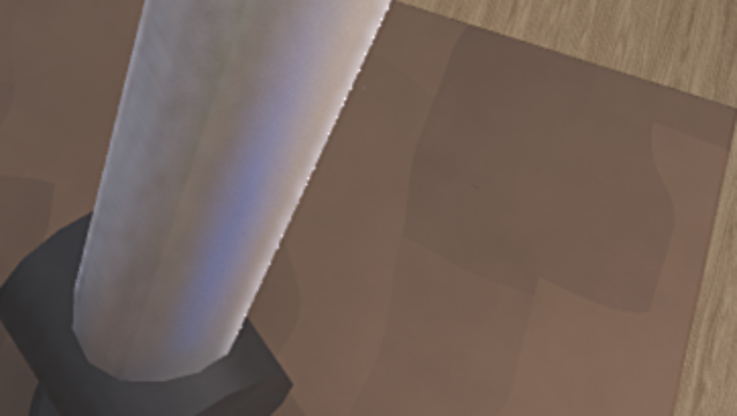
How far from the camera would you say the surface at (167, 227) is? 0.350m
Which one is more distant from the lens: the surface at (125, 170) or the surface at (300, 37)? the surface at (125, 170)
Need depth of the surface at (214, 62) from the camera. 0.298m
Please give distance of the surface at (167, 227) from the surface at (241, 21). 0.080m
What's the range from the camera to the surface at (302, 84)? 0.303m
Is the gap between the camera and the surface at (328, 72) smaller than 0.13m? no
